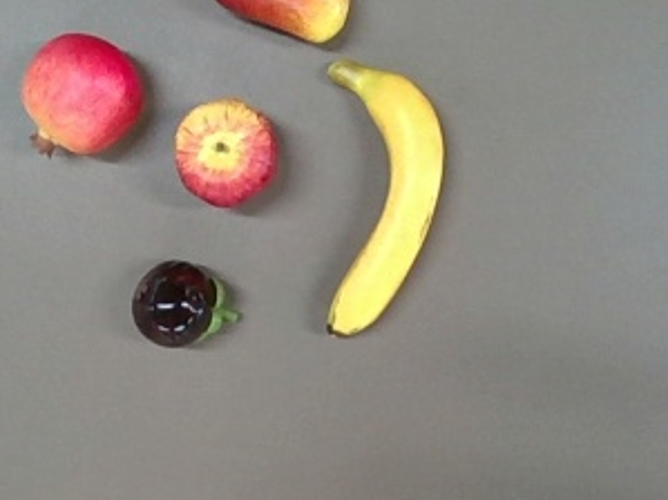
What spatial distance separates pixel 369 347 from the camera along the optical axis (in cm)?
64.8

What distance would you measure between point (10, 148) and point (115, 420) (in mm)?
219

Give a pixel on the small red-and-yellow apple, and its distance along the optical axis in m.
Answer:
(224, 155), 0.575 m

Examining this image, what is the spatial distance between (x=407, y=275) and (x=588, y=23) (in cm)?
21.3

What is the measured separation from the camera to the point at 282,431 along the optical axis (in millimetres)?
651

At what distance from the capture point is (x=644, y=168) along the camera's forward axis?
639 millimetres

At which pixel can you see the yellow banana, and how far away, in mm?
[394, 206], 605 mm

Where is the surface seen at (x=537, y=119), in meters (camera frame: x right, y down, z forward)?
(0.142, -0.090, 0.638)

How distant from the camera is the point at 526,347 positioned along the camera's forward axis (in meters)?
0.647

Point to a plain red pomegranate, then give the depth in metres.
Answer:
[81, 94], 0.568 metres

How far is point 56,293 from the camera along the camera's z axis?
64.4cm

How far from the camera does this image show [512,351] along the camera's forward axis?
647 millimetres

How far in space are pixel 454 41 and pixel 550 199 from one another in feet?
0.430

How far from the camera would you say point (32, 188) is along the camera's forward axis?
0.639 metres

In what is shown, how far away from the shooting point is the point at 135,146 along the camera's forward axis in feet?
2.091

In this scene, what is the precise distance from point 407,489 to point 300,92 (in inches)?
12.08

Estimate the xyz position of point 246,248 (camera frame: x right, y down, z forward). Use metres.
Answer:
(-0.065, 0.000, 0.643)

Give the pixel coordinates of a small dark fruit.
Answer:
(177, 302)
